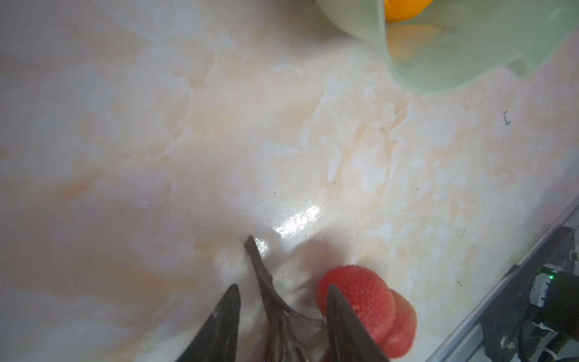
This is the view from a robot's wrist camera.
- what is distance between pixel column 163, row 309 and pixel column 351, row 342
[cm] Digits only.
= 9
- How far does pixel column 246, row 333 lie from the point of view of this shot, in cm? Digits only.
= 11
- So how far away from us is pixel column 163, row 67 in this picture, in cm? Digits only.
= 9
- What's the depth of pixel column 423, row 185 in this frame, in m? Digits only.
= 0.16
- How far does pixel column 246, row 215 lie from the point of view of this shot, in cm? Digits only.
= 11
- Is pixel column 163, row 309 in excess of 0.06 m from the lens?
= yes
